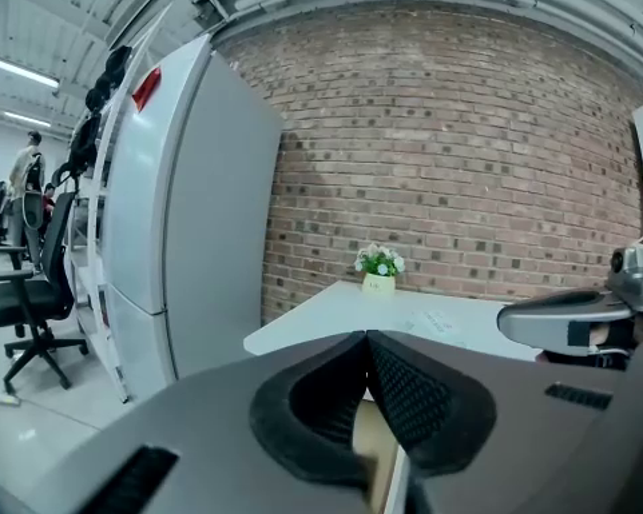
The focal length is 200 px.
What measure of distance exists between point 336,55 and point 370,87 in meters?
0.333

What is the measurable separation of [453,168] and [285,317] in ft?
2.771

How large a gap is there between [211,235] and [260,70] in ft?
3.753

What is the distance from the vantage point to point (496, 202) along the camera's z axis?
0.629 metres

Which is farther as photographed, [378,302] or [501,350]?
[378,302]

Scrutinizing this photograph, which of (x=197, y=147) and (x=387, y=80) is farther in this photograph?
(x=387, y=80)

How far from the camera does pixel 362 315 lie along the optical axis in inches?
21.42

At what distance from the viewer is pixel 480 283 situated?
2.270 feet

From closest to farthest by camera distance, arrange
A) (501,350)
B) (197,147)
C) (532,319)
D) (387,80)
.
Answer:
(532,319) → (501,350) → (197,147) → (387,80)

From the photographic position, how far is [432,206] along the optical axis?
73.6 cm

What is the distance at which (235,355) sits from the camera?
876mm

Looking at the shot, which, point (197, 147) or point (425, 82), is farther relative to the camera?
point (425, 82)

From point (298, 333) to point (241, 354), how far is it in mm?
655

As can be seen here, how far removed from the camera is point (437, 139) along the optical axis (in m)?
0.688

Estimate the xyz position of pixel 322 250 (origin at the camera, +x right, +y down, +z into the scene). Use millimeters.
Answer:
(5, -31, 934)

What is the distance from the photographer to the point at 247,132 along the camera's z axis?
69.6 cm

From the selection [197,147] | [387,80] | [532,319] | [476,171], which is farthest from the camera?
[387,80]

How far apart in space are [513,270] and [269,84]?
162.8cm

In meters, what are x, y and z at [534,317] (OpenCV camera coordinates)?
(0.147, 0.048, 0.094)

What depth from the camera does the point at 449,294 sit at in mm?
746

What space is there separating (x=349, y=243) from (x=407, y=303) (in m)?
0.364

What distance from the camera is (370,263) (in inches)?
28.51

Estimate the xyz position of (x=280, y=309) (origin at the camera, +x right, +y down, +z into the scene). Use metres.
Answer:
(-0.218, 0.271, 1.054)
